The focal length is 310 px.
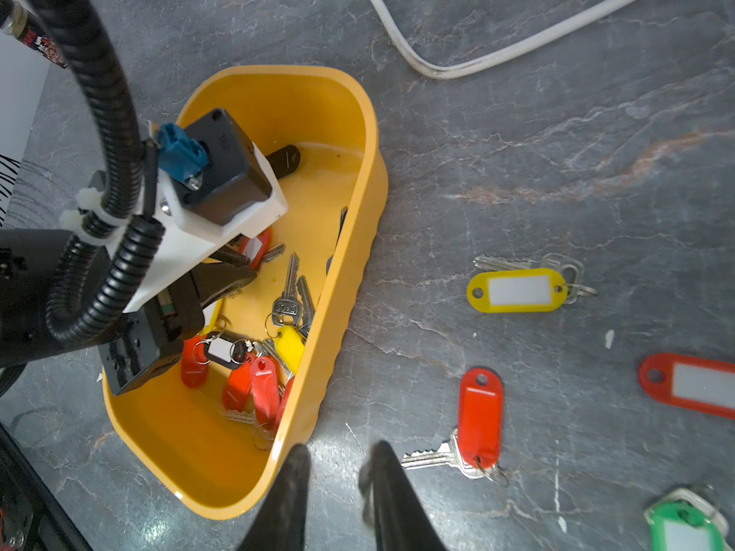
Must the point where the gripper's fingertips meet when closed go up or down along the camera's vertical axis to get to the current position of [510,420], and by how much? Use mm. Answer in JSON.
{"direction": "down", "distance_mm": 24}

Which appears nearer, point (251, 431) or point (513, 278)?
point (513, 278)

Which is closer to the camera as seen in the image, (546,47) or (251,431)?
(546,47)

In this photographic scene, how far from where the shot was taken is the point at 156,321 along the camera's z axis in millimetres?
151

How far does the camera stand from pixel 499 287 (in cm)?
18.4

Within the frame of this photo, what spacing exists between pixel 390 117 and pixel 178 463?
0.849 feet

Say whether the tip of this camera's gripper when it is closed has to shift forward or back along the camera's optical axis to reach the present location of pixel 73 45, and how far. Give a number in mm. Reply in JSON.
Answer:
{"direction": "back", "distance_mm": 35}

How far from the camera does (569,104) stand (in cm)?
18.7

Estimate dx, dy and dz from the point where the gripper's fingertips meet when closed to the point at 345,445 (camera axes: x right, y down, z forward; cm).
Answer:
(-0.7, 5.5, 11.0)

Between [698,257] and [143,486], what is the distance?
41.8 cm

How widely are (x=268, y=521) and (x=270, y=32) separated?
34.7cm

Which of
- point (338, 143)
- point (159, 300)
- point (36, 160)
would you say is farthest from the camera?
point (36, 160)

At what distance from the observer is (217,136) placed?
0.119 meters

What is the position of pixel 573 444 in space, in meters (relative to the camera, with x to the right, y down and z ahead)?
(0.103, 0.079, 0.165)

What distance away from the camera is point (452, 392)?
0.187m

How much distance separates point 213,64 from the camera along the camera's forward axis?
1.003 ft

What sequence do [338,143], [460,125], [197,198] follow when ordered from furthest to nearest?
[338,143]
[460,125]
[197,198]

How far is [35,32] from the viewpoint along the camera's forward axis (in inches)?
14.00

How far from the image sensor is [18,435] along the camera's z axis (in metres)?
0.349

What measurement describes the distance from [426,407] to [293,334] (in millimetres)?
101

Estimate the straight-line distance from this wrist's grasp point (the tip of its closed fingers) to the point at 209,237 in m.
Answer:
0.098

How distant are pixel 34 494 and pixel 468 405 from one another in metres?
0.475

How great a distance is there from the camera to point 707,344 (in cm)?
15.4

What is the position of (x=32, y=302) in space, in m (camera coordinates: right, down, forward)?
(-0.146, 0.011, 0.121)

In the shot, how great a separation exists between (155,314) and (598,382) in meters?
0.227

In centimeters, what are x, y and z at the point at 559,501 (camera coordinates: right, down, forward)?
(9.5, 10.6, 16.4)
